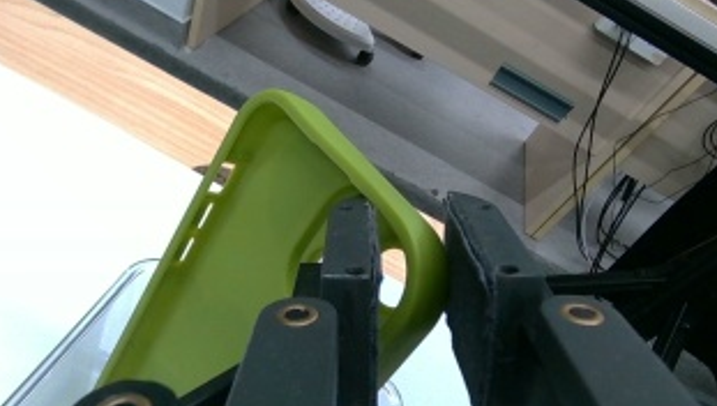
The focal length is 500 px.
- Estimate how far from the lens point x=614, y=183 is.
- About 145.2 centimetres
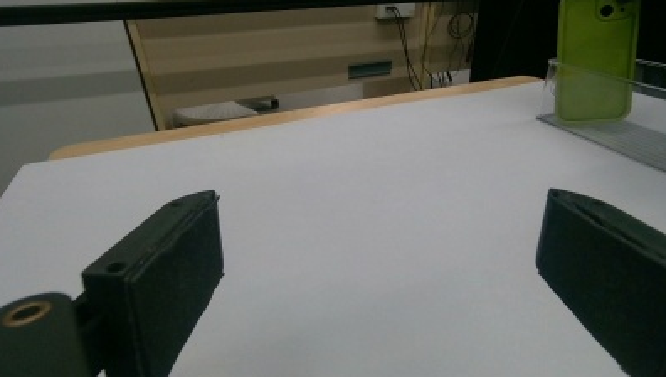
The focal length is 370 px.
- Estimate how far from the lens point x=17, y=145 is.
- About 124.1 centimetres
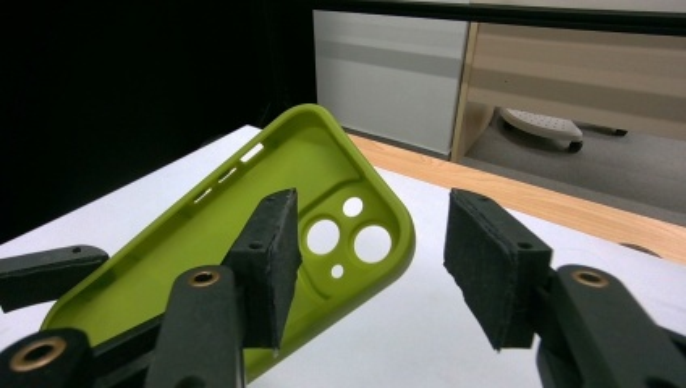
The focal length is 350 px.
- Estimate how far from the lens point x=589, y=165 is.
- About 159.8 centimetres
